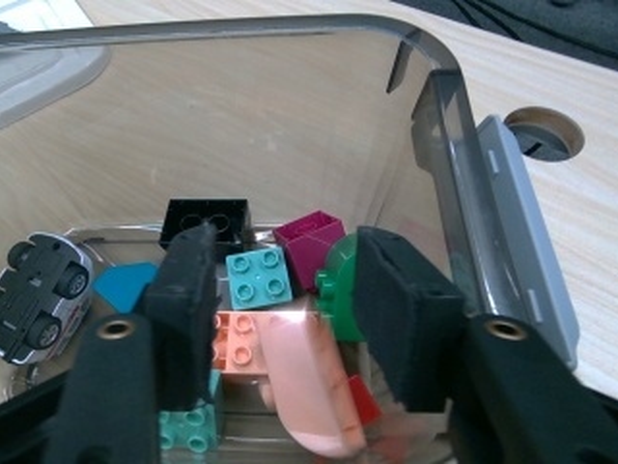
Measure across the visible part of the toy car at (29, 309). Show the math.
Real size ≈ 6.4 cm
Edges: (0, 356), (72, 243)
Size in pixels = √((72 − 0)² + (356 − 243)²) = 134 px
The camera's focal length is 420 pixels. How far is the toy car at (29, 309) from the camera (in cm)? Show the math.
Distance from the camera = focal length × real size ÷ size in pixels = 420 × 6.4 ÷ 134 = 20.1 cm
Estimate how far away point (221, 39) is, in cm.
16.8
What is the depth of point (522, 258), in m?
0.13
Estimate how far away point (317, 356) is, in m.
0.19
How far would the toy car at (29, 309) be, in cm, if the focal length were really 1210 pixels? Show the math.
Distance from the camera = focal length × real size ÷ size in pixels = 1210 × 6.4 ÷ 134 = 57.8 cm
